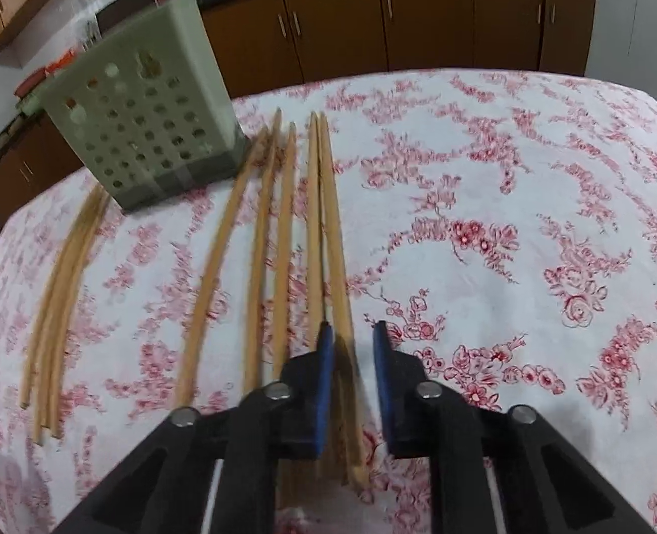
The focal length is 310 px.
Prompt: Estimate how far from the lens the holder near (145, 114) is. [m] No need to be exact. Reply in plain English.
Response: The depth of the holder near (145, 114) is 0.16 meters.

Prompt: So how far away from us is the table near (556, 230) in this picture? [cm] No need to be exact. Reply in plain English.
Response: The distance between the lens and the table near (556, 230) is 14 centimeters.

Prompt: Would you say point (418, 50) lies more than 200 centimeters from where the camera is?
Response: no

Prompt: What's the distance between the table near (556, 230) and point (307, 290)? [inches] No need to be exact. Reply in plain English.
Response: From the table near (556, 230) to point (307, 290) it is 6 inches.

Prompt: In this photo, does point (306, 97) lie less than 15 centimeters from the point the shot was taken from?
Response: no

